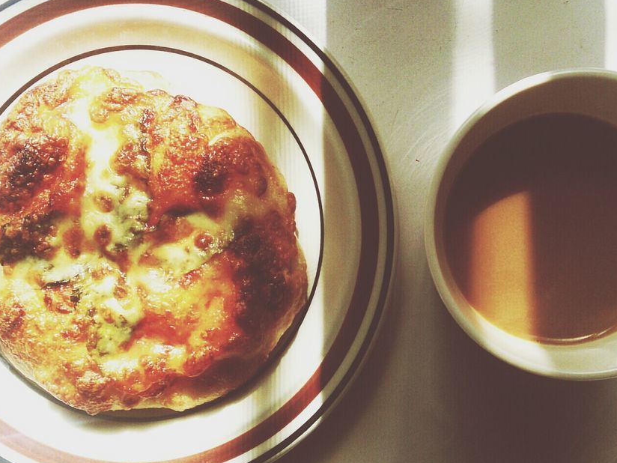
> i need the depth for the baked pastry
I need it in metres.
0.23 metres, roughly.
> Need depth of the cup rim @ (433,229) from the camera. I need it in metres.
Approximately 0.21 metres.
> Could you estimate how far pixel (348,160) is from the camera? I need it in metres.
0.24 metres.
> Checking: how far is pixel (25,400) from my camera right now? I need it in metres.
The camera is 0.25 metres from pixel (25,400).
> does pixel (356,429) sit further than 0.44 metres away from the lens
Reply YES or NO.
NO
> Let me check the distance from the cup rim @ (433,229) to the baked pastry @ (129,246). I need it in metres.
approx 0.09 metres
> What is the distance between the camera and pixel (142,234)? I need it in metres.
I'd say 0.23 metres.
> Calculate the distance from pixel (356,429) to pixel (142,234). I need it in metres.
~0.10 metres
